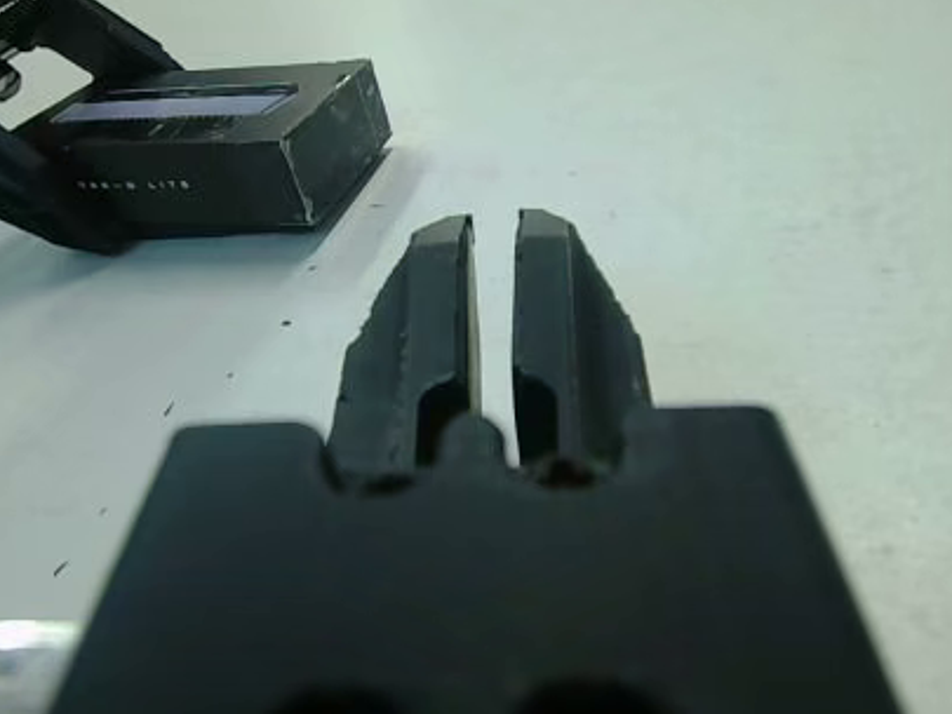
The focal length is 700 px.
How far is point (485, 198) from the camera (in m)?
0.190
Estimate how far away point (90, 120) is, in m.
0.215
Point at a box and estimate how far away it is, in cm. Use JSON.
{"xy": [219, 151], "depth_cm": 18.6}
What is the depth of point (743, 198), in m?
0.161
